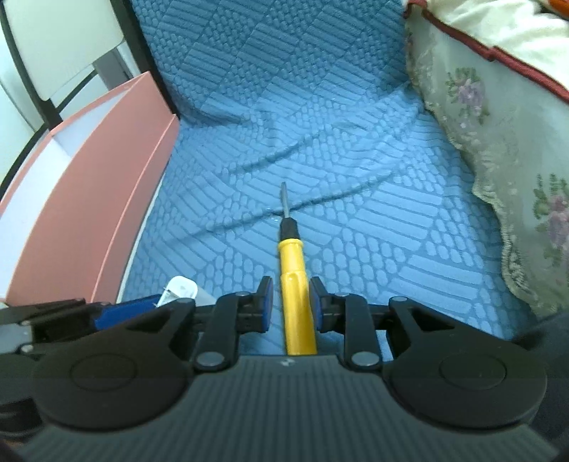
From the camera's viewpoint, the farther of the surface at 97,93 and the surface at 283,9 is the surface at 97,93.
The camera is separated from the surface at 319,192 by 23 centimetres.
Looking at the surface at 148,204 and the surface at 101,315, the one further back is the surface at 148,204.
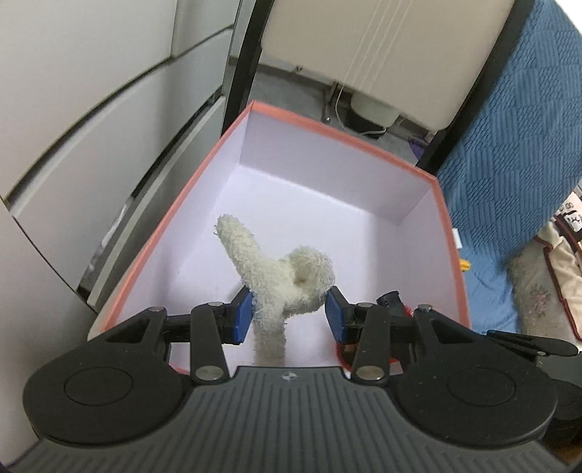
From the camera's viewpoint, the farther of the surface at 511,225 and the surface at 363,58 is the surface at 511,225.
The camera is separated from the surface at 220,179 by 36 centimetres.
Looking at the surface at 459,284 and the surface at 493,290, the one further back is the surface at 493,290.
